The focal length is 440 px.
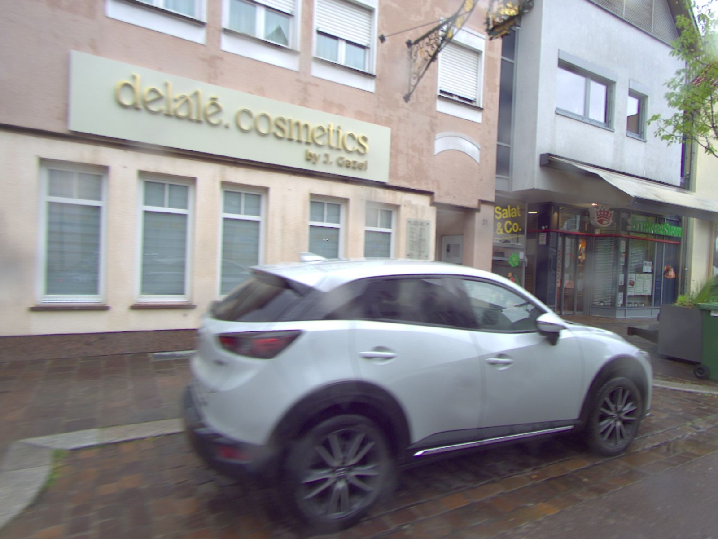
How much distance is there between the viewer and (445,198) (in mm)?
9228

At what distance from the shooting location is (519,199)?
11873 mm

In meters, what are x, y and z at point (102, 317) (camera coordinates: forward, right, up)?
(6.33, -3.55, -0.65)

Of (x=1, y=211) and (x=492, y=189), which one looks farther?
(x=492, y=189)

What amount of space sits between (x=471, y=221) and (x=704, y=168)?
9562mm

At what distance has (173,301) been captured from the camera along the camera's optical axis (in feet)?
22.0

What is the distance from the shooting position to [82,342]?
6.18m

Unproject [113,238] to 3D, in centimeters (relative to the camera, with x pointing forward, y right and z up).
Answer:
(635, -341, 41)

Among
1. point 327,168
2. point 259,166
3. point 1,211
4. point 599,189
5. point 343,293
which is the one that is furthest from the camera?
point 599,189

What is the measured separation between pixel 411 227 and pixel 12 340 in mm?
6438

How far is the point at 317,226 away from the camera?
8039 mm

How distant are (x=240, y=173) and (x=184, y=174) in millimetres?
814

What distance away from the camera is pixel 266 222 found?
741 centimetres

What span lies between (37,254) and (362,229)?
16.3 feet

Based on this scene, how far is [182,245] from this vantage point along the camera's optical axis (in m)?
6.90

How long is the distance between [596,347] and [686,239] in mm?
12844

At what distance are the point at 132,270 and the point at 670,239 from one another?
14826 mm

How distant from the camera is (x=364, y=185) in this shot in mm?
8252

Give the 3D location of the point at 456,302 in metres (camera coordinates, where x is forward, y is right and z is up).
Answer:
(3.06, 0.68, -0.22)

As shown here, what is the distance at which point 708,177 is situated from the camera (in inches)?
539

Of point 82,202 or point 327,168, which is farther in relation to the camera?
point 327,168

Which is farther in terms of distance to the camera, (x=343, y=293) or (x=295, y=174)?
(x=295, y=174)

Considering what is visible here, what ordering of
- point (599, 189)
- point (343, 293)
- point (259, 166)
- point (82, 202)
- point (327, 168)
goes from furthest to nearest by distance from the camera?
point (599, 189) > point (327, 168) > point (259, 166) > point (82, 202) > point (343, 293)
